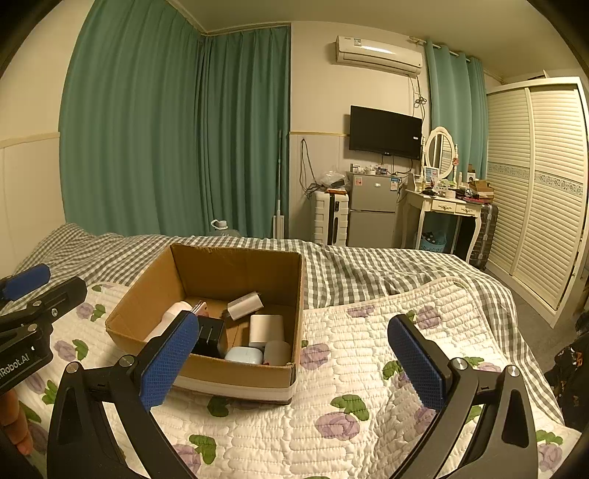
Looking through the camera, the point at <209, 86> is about 1.77 m away.
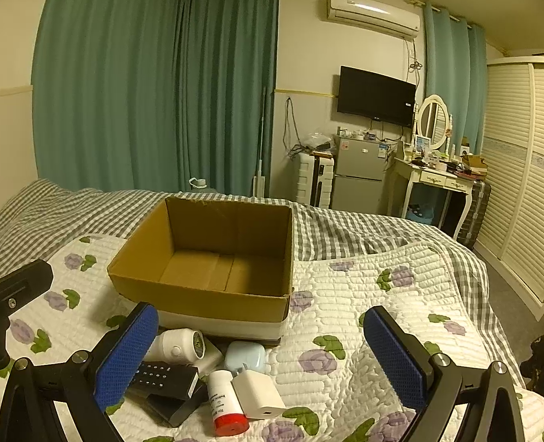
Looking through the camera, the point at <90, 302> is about 0.30 m away.
